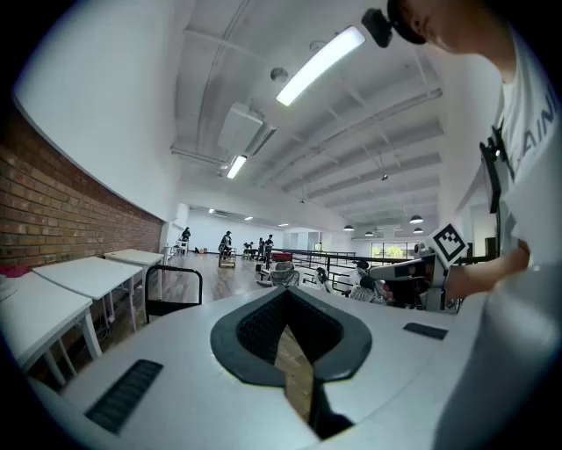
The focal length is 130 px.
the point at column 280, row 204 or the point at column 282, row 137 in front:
the point at column 282, row 137
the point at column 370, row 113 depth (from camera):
162 cm
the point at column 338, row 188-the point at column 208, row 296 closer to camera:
the point at column 208, row 296
